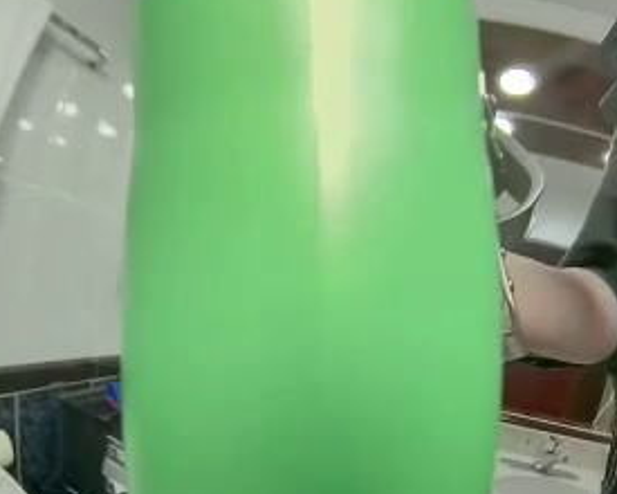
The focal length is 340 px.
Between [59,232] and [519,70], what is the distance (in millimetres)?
1394

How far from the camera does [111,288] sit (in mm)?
866

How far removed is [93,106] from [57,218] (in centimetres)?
29.8

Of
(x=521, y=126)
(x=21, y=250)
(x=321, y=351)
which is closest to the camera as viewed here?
(x=321, y=351)

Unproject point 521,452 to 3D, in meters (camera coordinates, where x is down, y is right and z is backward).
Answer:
(0.645, 0.737, -0.891)

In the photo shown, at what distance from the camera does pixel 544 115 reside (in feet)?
3.650

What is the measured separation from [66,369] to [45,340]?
10.3cm

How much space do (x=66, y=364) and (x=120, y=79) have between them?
76.9 centimetres

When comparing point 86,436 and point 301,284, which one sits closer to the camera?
point 301,284

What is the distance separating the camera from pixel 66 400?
2.220 ft

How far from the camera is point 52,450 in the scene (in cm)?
63.5

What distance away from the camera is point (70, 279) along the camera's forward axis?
73.8 cm

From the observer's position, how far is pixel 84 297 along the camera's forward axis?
0.776 meters

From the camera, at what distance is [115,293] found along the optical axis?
883 mm

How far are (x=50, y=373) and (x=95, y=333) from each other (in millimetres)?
170

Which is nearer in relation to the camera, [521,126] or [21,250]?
[21,250]

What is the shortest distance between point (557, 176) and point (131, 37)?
1652 mm

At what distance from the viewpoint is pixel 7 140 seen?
22.25 inches

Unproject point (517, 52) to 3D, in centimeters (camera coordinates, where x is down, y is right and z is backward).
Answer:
(-66.2, 66.6, -99.6)

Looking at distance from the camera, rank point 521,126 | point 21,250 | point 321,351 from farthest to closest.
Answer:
point 521,126 > point 21,250 > point 321,351

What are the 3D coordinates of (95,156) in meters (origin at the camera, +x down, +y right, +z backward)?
(-0.255, -0.533, -0.793)

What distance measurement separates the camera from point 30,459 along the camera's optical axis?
568mm

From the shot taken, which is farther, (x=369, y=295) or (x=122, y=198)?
(x=122, y=198)
